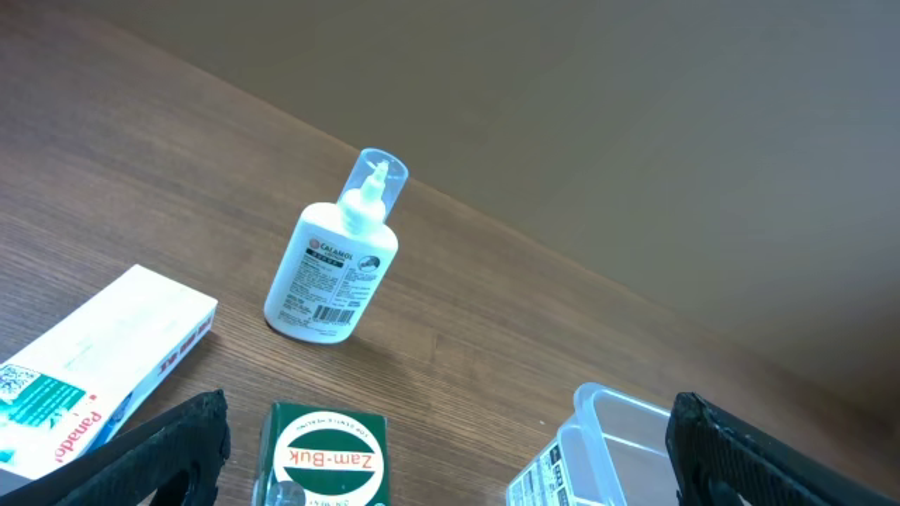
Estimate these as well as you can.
Q1. For alignment with the gripper, which side of the frame should the label be shifted toward?
A1. Right

Q2. Avoiding the green Zam-Buk box @ (324,444): gripper up or down in frame?
A2. Up

Q3. Which sideways move, left or right, gets the gripper away from the green Zam-Buk box @ (324,444)?
A3. Right

Q4. To land on the label, should the green Zam-Buk box @ (324,444) move up or down on screen?
A4. Up

